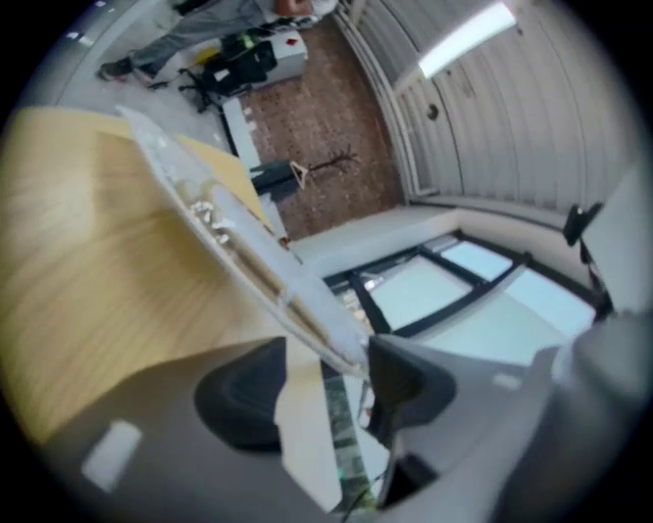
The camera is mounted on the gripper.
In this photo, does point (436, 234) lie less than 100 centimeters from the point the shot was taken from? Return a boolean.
false
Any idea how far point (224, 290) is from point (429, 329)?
Just about 963 millimeters.
